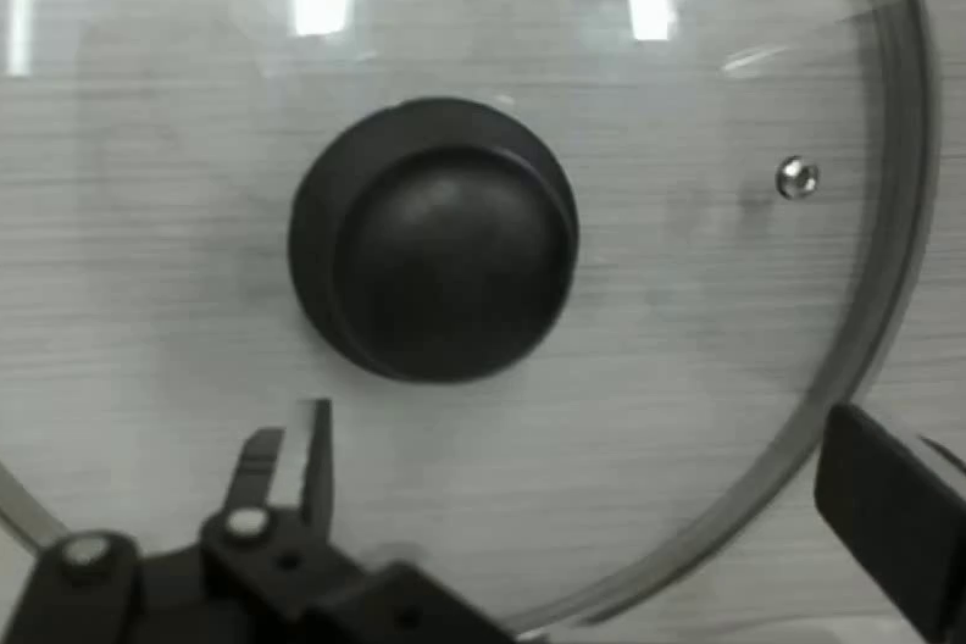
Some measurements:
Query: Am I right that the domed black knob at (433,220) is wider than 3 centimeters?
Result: Yes
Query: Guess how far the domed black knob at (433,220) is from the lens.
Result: Estimated at 154 millimeters.
